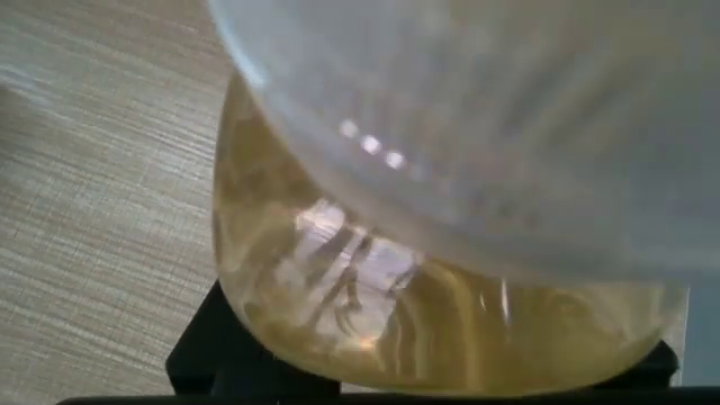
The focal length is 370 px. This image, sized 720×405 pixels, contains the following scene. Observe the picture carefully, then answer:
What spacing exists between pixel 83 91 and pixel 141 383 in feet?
0.477

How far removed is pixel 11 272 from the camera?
6.34 inches

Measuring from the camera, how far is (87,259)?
16.3 centimetres

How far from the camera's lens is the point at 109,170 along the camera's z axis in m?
0.175

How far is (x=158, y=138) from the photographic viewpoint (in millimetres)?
179

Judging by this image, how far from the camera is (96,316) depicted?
0.157 metres

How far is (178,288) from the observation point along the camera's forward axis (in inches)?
6.35

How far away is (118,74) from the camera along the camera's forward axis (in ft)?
0.619

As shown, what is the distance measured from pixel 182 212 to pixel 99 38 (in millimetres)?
112

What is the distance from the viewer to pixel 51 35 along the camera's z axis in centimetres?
19.5

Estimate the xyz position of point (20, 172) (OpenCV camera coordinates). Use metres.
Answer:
(-0.162, -0.014, 0.174)

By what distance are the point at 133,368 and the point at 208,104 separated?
4.96 inches

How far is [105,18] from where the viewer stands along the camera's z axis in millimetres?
199

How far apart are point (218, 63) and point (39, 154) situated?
0.318 feet

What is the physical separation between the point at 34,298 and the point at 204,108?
0.371 ft

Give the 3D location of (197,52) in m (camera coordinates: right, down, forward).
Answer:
(-0.086, -0.079, 0.194)

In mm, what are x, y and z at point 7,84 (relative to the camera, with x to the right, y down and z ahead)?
(-181, -60, 186)
